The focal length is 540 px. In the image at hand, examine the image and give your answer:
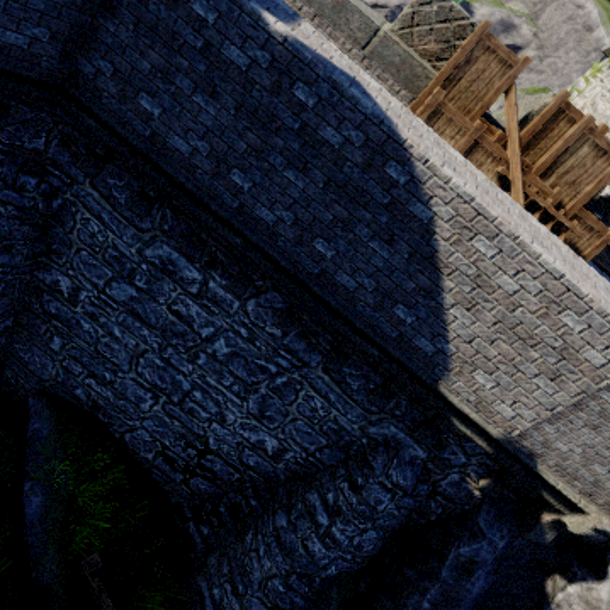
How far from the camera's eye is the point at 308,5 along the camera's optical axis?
9382 mm

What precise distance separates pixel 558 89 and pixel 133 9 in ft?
218

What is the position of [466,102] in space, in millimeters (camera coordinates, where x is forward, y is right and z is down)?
(9509, 2891, -3675)

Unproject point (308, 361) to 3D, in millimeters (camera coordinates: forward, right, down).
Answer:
(9437, 38, 891)

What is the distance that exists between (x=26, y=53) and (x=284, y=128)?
3.49m

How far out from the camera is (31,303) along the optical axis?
1052cm

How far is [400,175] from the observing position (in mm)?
6667

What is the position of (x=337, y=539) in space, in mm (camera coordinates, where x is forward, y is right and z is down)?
(10530, 560, 4183)

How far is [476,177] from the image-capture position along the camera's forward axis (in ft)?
23.0

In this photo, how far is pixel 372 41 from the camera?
31.0ft

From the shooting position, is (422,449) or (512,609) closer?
(422,449)

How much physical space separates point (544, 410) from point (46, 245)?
8569mm

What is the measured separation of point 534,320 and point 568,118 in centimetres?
447

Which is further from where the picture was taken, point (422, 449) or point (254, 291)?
point (422, 449)

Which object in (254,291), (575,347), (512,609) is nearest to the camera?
(575,347)

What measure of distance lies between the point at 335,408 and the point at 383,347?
218 centimetres

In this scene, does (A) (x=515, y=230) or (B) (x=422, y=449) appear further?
(B) (x=422, y=449)

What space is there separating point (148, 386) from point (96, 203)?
394 centimetres

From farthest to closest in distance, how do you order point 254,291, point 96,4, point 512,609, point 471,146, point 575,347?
point 512,609
point 471,146
point 254,291
point 575,347
point 96,4

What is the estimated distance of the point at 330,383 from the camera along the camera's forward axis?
958cm

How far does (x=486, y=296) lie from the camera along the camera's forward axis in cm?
731

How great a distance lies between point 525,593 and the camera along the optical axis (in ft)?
36.9

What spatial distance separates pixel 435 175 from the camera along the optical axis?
21.5 feet
